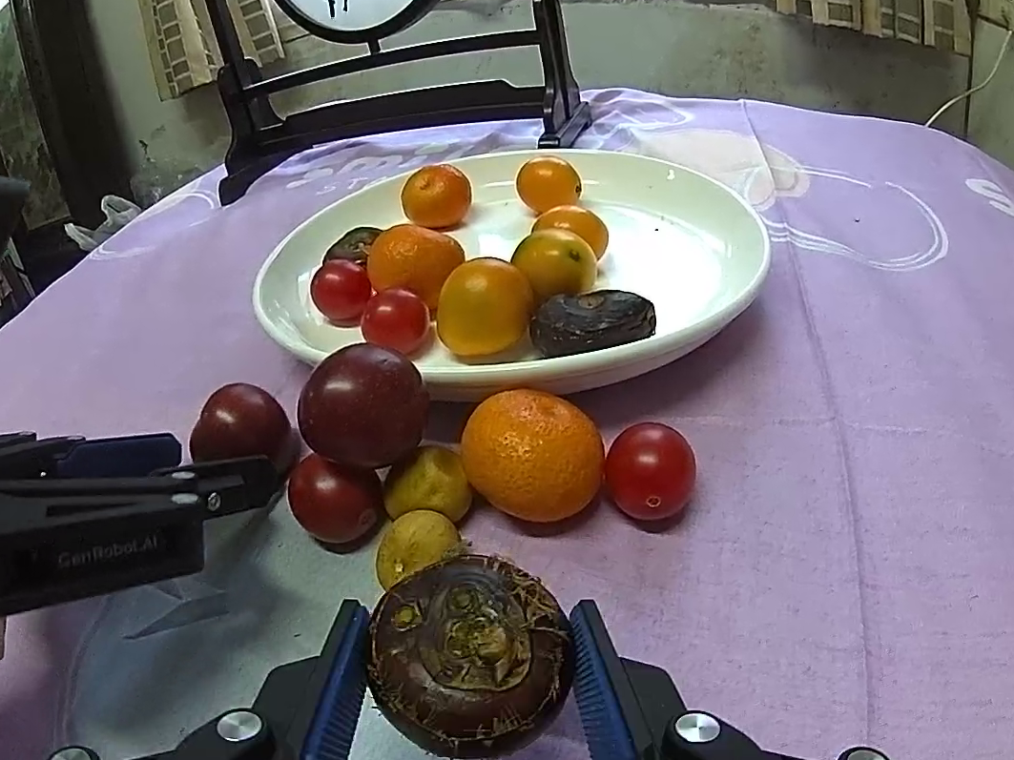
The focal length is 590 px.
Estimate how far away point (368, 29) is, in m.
0.424
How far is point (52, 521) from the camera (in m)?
0.104
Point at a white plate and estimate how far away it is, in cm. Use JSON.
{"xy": [687, 241], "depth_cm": 28.7}
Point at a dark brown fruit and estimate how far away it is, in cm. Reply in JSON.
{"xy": [469, 654], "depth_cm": 10.2}
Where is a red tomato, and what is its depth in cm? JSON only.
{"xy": [650, 461], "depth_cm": 16.6}
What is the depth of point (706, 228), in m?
0.282
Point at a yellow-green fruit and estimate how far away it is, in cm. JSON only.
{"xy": [427, 478], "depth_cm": 17.9}
